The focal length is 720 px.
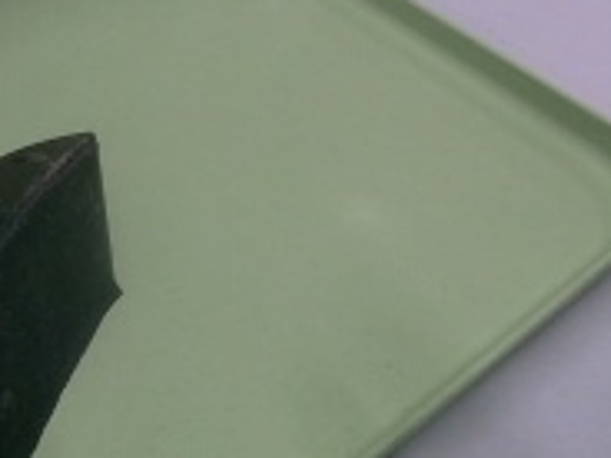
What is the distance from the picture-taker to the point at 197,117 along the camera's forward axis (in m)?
0.269

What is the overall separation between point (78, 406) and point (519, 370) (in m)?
0.119

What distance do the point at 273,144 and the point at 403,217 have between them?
0.057 meters

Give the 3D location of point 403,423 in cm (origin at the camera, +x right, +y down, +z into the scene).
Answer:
(2.4, 4.7, 17.6)

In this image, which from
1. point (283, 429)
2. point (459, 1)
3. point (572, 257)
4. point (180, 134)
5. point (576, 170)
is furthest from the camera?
point (459, 1)

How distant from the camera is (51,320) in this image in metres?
0.086

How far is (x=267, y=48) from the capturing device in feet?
0.958

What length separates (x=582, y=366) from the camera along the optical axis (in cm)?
19.0

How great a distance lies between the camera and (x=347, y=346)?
0.658ft

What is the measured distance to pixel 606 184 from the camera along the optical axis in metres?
0.225

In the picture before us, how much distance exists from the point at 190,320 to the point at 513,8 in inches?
7.46

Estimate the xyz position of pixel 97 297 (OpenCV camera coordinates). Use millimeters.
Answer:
(-28, 9, 99)

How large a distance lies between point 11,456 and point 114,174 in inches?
7.37

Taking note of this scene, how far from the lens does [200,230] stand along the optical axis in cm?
23.5

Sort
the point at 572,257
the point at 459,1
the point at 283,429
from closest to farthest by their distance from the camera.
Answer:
1. the point at 283,429
2. the point at 572,257
3. the point at 459,1

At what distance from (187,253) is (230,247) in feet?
0.045

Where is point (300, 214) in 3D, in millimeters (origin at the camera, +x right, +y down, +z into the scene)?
(-1, -5, 233)

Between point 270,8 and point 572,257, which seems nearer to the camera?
point 572,257

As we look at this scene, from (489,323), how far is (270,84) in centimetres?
13.0

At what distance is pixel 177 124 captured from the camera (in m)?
0.269

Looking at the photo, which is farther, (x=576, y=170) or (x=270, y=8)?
(x=270, y=8)

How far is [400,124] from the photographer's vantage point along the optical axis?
0.254 m

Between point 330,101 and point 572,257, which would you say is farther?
point 330,101
